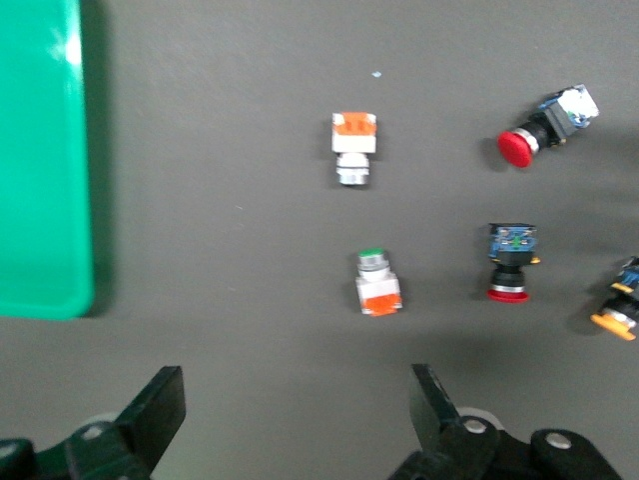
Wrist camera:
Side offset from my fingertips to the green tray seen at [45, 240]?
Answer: 0.278 m to the left
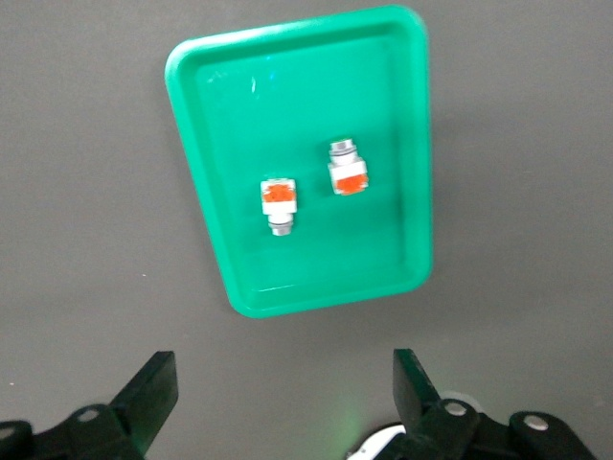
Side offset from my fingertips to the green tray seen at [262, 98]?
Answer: 0.041 m to the left
